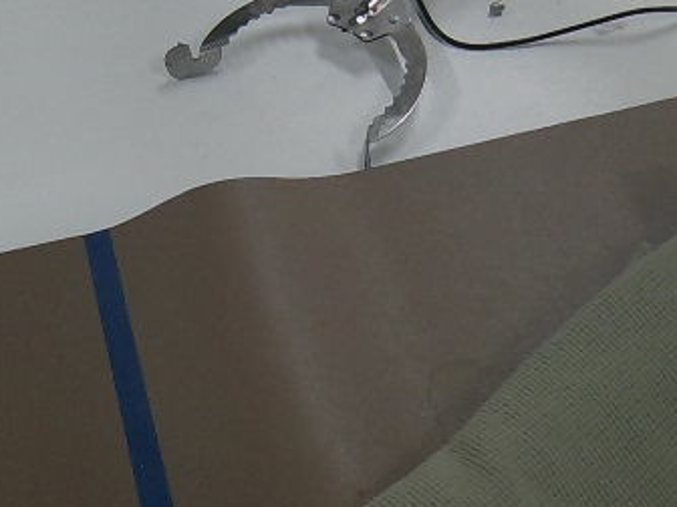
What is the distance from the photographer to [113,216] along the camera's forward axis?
1.640ft

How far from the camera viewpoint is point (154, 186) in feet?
1.687

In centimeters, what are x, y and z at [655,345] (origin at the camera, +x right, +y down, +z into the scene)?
(10.8, 3.2, 32.4)

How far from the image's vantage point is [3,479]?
28.8cm

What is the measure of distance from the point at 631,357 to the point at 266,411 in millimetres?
125

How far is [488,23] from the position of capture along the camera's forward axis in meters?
0.605

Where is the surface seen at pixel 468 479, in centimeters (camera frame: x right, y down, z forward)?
(4.1, 7.1, 29.1)

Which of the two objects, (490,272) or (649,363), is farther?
(490,272)

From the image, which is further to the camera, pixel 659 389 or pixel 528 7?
pixel 528 7

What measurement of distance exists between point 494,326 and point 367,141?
213mm

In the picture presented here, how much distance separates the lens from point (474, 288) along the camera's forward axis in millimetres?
339

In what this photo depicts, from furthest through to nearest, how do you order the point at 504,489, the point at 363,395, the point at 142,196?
1. the point at 142,196
2. the point at 363,395
3. the point at 504,489

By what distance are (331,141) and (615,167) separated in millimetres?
196

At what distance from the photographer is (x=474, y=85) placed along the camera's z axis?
0.568 m

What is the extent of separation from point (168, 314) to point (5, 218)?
209mm

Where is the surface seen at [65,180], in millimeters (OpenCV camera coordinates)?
(-150, -40, 515)

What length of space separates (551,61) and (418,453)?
1.158ft

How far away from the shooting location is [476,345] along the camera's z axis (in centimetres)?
32.4

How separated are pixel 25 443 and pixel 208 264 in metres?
0.091

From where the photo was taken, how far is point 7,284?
0.338 metres

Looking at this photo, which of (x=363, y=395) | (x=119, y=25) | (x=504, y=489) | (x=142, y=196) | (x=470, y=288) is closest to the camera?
(x=504, y=489)

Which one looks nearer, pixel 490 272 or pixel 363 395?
pixel 363 395

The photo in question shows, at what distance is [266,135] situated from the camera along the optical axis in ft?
1.770
